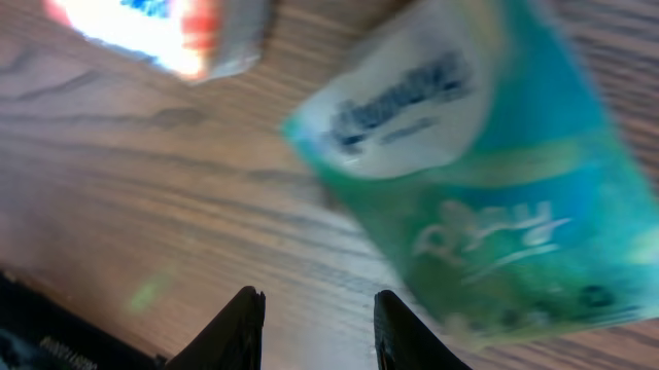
point-to-point distance the point at (330, 289)–the point at (444, 224) (centimeters): 7.6
the point at (569, 261) camera range (centimeters): 6.3
nearer of the point at (389, 324) and the point at (330, 289): point at (389, 324)
nearer of the point at (461, 179) and the point at (145, 171): point at (461, 179)
line length the point at (389, 324) to the point at (643, 251) (centimeters): 5.0
the point at (461, 179) / the point at (569, 261) distance (centimeters): 2.6
